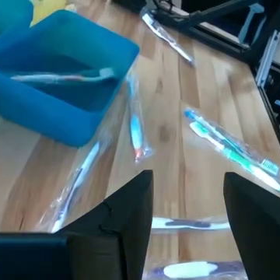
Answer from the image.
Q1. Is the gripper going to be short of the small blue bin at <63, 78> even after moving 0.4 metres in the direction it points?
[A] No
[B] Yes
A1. [A]

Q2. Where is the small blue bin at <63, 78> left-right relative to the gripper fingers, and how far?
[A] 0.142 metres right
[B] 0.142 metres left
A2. [B]

